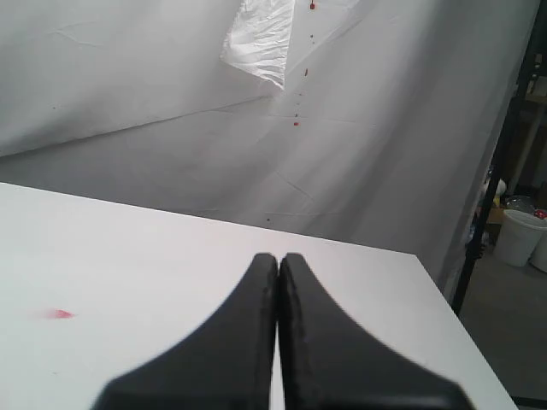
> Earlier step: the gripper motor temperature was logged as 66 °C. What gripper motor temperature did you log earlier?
The gripper motor temperature I logged was 66 °C.
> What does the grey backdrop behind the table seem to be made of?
It seems to be made of plastic sheeting or fabric.
> How far away does the white bucket at pixel (518, 236) sit from the point where this was shot? Use a full sentence.
The z-distance from the camera to the white bucket at pixel (518, 236) is 1847 mm.
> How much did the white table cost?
I can't tell what the table cost from a photo.
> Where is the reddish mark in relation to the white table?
On the table's surface.
> How far apart, point to point, are the spot at (266, 18) and the white bucket at pixel (518, 236)? Use a full sentence.
The spot at (266, 18) and the white bucket at pixel (518, 236) are 1584 mm apart.
